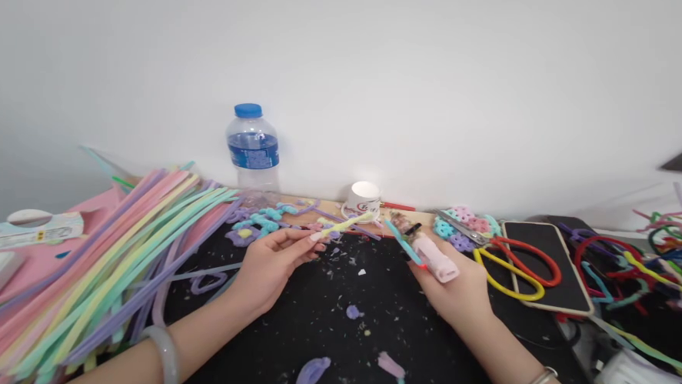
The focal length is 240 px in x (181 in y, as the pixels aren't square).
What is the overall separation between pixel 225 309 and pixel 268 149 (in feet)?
0.782

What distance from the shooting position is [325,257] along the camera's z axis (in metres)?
0.371

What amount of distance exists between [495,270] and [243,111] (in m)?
0.466

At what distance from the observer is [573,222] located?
1.380 ft

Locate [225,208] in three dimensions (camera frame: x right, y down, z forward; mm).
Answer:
(-189, 33, 427)

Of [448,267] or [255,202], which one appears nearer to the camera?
[448,267]

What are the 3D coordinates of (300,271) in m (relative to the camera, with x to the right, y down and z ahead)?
(-0.052, 0.137, 0.351)

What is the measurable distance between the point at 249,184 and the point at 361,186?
0.181 metres

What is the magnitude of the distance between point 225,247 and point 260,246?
96 millimetres

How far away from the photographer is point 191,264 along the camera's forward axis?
1.160 feet

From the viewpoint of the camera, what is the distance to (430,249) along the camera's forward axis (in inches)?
9.95

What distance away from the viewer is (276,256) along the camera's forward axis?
294 mm

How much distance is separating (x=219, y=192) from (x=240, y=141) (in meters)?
0.137

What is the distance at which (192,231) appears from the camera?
1.258ft

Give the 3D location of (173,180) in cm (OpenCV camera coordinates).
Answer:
(-26.3, -2.7, 40.5)

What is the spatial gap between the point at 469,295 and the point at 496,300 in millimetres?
125

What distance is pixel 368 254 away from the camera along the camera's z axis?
381mm

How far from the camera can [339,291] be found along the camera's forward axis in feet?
1.098

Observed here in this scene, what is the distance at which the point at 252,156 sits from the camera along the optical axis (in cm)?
32.8
